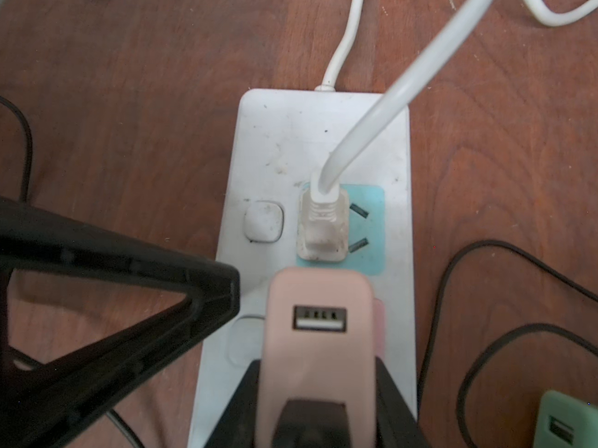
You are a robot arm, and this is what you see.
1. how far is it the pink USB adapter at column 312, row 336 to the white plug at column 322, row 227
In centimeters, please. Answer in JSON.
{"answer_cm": 5}
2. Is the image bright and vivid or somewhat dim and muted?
The image is somewhat dim, with muted colours.
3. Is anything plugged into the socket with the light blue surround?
Yes, a white plug is inserted in it.
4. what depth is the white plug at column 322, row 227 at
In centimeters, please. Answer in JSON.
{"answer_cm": 11}
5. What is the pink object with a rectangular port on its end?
A USB power adapter
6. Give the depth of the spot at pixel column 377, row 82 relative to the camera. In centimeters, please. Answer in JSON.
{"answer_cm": 17}
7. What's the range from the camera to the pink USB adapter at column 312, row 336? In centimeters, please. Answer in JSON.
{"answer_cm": 7}
